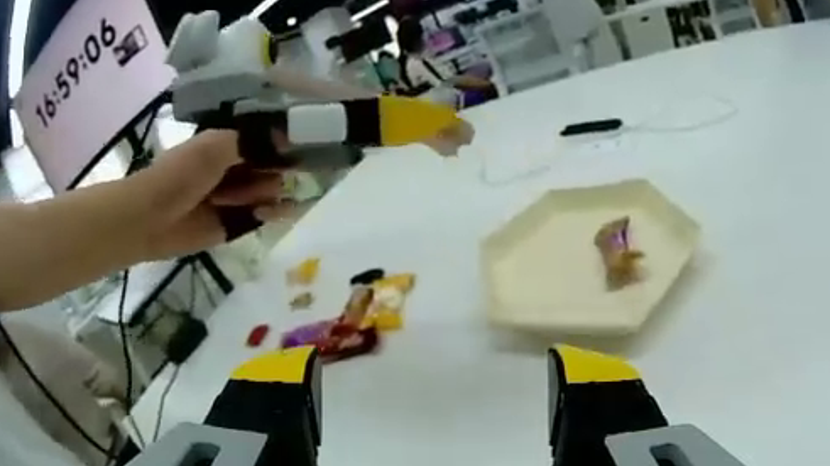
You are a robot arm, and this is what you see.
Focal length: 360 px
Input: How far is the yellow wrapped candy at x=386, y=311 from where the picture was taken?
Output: around 36.3 cm
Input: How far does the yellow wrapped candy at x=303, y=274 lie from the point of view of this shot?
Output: around 52.3 cm
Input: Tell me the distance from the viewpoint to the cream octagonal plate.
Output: around 33.6 cm
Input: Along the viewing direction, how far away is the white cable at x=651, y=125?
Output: around 50.6 cm
